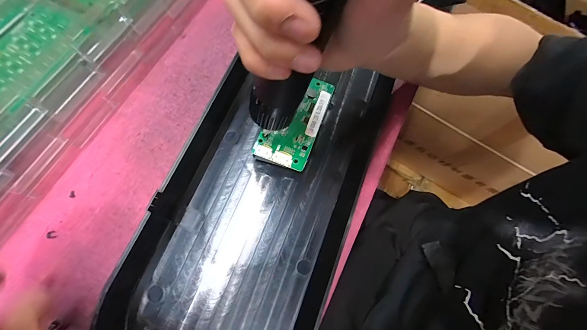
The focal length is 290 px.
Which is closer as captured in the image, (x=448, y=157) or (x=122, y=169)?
(x=122, y=169)

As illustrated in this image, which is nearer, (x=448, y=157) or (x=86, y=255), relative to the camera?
(x=86, y=255)

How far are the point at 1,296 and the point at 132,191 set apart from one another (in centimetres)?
11.0

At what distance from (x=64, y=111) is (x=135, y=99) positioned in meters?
0.058

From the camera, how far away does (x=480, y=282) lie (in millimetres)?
334

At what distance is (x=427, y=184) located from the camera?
872 millimetres

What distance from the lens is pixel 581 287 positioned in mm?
213

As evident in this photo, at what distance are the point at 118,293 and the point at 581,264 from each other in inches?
13.77

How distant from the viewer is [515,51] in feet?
0.841

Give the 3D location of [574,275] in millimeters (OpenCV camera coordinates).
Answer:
(214, 84, 221)

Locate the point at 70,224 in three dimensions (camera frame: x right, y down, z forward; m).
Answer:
(-0.180, 0.048, 0.234)

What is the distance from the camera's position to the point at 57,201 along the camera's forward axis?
23.8 centimetres

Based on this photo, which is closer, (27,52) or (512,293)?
(27,52)

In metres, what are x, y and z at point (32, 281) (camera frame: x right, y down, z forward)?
(-0.195, 0.087, 0.216)

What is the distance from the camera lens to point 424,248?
397 millimetres

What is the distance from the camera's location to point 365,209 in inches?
10.06

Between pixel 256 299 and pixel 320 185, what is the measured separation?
0.347 ft

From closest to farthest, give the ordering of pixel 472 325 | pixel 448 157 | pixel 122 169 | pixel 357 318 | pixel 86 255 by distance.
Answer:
pixel 86 255 < pixel 122 169 < pixel 472 325 < pixel 357 318 < pixel 448 157

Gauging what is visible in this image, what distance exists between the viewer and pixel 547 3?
0.747 meters

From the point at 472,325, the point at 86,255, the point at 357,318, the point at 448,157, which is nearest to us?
the point at 86,255

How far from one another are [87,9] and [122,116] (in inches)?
3.90

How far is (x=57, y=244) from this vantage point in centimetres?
22.7

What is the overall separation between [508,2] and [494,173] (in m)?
0.408
